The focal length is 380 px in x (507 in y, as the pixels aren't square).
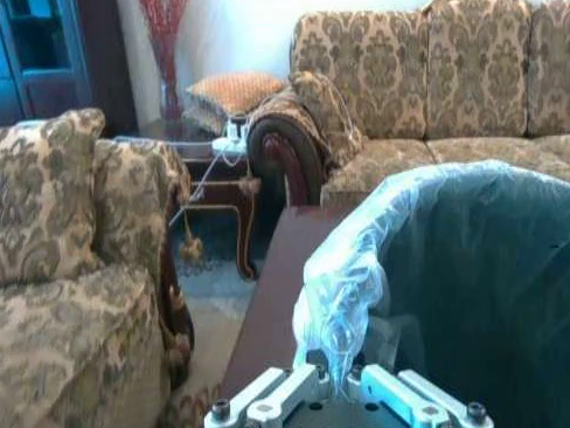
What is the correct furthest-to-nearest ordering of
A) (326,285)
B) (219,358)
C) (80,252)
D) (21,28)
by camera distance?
(21,28), (219,358), (80,252), (326,285)

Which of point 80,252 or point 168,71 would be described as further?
point 168,71

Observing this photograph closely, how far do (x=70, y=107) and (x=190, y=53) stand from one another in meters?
0.751

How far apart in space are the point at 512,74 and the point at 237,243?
1606 millimetres

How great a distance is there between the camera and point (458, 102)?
2.017 m

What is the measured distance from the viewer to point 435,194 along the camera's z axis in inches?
8.50

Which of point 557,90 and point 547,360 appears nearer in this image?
point 547,360

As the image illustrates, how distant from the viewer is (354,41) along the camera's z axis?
6.860ft

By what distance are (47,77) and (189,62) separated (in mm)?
814

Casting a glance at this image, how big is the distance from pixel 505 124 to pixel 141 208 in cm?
183.8

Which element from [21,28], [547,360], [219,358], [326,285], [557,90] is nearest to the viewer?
[326,285]

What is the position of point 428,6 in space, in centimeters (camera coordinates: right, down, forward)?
(82.8, -89.6, 215.1)

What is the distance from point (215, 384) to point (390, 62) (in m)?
1.524

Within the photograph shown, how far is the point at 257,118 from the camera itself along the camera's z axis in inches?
66.13

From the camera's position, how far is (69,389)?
2.725ft

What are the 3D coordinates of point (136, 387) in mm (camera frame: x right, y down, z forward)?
(-422, 372, 1104)

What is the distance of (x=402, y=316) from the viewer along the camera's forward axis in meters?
0.226

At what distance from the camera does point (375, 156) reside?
1.817 meters

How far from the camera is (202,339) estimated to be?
1.663 metres

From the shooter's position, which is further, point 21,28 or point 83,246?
point 21,28

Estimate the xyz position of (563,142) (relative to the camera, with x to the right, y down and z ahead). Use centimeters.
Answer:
(141.6, -27.5, 181.6)

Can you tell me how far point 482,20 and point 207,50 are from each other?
166.1cm

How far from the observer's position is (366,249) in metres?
0.186
